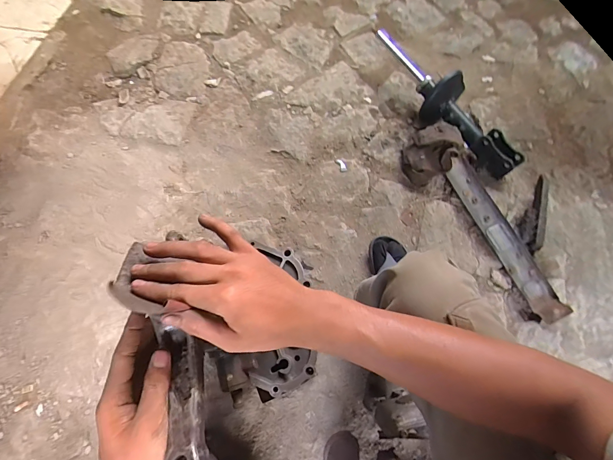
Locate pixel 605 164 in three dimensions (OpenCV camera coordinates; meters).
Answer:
(0.797, -0.176, 0.855)

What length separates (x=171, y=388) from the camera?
275 millimetres

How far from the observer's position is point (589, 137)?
91.8 centimetres

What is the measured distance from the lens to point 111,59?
1.115 m

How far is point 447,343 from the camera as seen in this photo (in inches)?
10.96

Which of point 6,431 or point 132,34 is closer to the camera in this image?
point 6,431

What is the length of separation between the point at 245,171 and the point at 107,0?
0.896m

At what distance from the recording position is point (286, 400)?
2.482 ft

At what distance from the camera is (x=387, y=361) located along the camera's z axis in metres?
0.283

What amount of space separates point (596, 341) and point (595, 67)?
787 mm

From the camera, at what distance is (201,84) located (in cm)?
107.7

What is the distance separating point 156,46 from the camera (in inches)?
44.59

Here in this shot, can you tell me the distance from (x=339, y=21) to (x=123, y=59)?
0.768m

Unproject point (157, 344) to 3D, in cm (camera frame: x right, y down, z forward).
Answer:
(-13.7, 10.5, 29.6)

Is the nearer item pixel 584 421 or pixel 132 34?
pixel 584 421

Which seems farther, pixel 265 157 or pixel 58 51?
pixel 58 51

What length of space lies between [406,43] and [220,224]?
1125 millimetres

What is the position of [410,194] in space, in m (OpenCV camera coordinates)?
(0.296, -0.102, 0.918)

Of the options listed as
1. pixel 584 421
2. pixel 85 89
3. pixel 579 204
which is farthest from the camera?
pixel 85 89

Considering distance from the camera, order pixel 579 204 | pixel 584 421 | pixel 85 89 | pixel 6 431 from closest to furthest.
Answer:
pixel 584 421, pixel 6 431, pixel 579 204, pixel 85 89

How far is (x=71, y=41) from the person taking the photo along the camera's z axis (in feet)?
3.721

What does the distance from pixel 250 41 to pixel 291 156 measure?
0.499m

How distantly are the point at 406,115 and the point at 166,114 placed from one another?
75.2 cm
